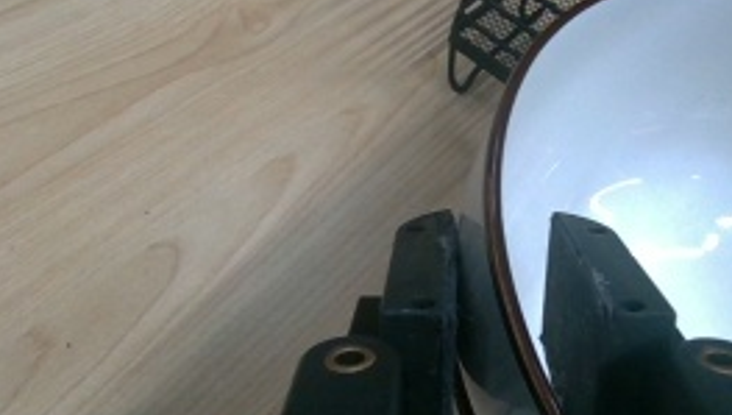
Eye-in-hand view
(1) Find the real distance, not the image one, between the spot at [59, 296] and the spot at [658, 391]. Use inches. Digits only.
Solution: 7
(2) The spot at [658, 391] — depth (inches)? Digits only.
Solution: 3
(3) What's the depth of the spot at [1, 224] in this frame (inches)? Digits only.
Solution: 8
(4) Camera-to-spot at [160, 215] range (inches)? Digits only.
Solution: 8
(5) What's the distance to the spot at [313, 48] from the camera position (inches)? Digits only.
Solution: 10
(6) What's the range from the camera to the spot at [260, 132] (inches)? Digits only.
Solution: 9
